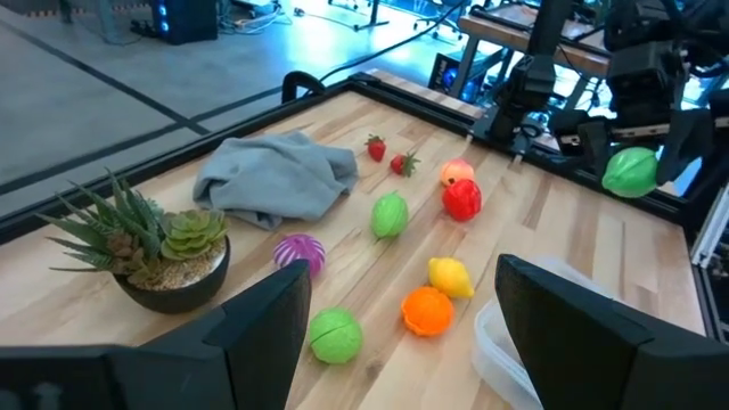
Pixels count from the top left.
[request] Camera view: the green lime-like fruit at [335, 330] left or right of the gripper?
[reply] Left.
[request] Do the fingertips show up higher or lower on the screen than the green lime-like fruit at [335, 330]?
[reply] Higher.
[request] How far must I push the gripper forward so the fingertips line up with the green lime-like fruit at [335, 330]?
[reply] 18.1 centimetres.
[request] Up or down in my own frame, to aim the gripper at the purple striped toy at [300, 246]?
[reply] Down.
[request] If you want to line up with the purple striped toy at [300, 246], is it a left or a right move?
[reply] Left.
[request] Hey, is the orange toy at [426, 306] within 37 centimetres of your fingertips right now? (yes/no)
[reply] Yes.
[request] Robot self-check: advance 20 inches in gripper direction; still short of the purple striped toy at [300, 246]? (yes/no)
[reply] No.
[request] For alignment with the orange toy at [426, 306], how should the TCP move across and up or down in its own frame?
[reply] 4.9 centimetres right; 16.9 centimetres down.
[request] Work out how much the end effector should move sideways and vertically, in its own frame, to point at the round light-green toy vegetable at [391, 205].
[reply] 1.8 centimetres right; 10.7 centimetres down.
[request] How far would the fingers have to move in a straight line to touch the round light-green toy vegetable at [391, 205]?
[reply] 37.8 centimetres.
